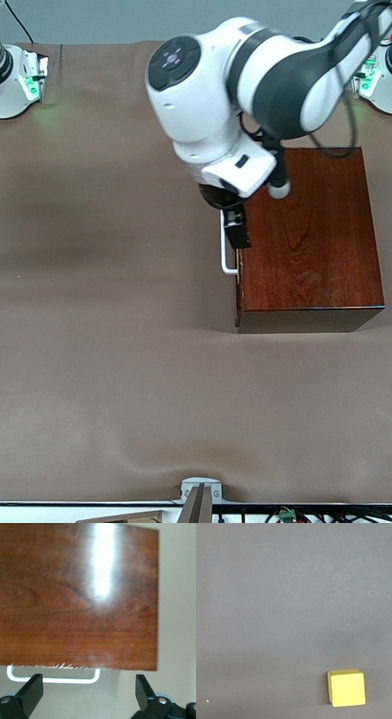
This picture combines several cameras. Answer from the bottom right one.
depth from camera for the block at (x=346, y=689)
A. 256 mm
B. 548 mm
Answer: B
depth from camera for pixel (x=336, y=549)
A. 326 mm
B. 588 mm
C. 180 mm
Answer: B
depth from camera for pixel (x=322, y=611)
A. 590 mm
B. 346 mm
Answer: A
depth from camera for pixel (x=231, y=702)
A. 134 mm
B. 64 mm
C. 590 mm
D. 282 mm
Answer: C
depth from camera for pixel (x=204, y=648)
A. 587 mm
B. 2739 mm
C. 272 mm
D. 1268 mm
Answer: A
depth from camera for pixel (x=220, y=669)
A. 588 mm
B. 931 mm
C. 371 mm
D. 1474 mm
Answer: A
